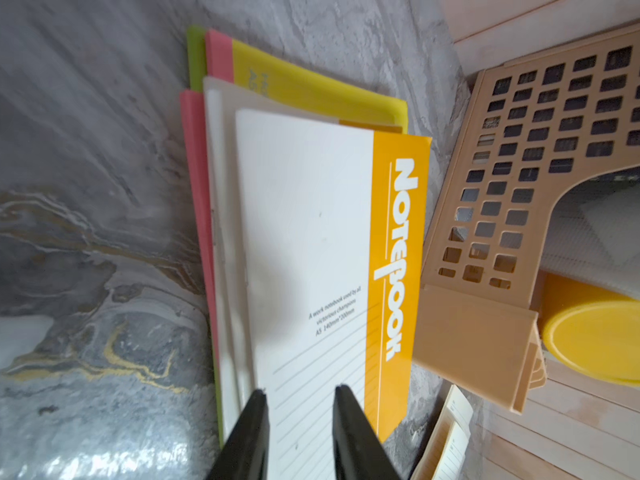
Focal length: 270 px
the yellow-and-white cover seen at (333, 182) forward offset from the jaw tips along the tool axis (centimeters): 5.1
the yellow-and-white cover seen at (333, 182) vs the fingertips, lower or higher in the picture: higher
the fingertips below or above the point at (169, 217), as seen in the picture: below
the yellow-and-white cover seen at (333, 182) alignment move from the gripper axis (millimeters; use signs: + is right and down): (14, -59)
